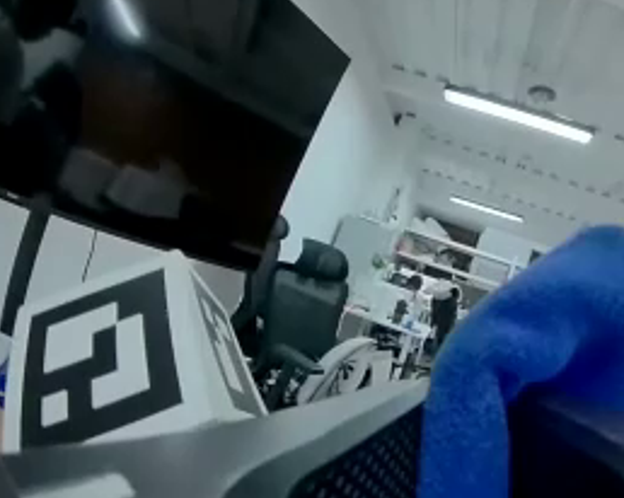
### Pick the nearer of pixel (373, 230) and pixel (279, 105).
Pretty sure it's pixel (279, 105).

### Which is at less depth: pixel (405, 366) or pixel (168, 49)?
Pixel (168, 49), I think.

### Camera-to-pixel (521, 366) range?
That's 73 millimetres.

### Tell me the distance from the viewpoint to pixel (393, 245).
Its depth is about 3261 millimetres.

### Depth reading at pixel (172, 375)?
About 94 millimetres.

